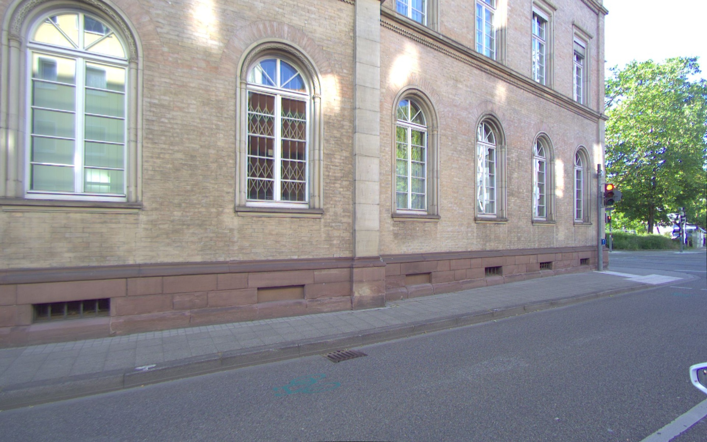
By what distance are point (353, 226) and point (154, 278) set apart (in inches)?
134

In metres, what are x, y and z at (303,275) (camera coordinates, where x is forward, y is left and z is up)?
(6.46, 0.93, -0.88)

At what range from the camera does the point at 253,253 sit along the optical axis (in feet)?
20.0

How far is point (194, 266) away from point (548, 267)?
1094cm

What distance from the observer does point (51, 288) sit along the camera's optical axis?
476 cm

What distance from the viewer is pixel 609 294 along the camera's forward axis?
9.21 metres

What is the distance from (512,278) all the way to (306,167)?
23.5 feet

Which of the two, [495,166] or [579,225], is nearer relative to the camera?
[495,166]

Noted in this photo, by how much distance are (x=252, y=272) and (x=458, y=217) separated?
558 cm

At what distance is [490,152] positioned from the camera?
10710mm

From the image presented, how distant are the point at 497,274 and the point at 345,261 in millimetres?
5363

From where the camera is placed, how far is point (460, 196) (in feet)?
30.6

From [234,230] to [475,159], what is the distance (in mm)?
7498

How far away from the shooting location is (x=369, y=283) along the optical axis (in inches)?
275

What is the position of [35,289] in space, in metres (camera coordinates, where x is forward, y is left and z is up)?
(4.68, 4.14, -0.82)

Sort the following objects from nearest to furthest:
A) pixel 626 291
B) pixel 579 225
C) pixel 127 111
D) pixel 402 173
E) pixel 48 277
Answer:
1. pixel 48 277
2. pixel 127 111
3. pixel 402 173
4. pixel 626 291
5. pixel 579 225

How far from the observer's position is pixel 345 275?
6.80m

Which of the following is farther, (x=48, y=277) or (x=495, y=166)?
(x=495, y=166)

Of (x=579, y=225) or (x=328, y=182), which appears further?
(x=579, y=225)

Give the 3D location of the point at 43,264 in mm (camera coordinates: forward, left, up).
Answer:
(4783, 4125, -513)

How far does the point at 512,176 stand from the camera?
35.7ft

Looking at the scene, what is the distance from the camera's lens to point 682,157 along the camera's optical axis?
28401 millimetres

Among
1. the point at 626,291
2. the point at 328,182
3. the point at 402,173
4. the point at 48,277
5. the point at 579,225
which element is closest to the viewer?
the point at 48,277
